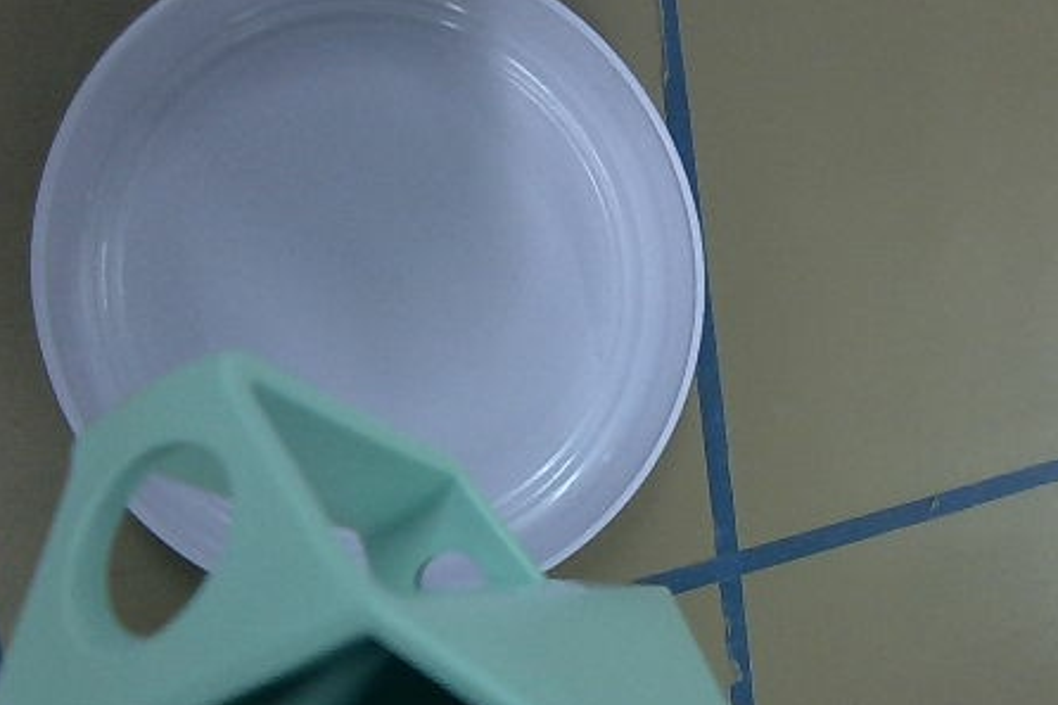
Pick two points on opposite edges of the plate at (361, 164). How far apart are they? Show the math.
Physical size: about 19.6 cm
Opposite edges: (59, 130), (701, 316)
Size in pixels = sqrt((701 - 59)^2 + (316 - 130)^2) = 668 px
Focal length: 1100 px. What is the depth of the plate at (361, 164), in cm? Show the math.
Depth = focal length * physical size / size in pixels = 1100 * 19.6 / 668 = 32.3 cm
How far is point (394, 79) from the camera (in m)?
0.332
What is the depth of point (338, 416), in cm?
16.4
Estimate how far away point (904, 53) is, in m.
0.416
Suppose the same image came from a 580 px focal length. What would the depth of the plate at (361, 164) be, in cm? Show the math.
Depth = focal length * physical size / size in pixels = 580 * 19.6 / 668 = 17.0 cm
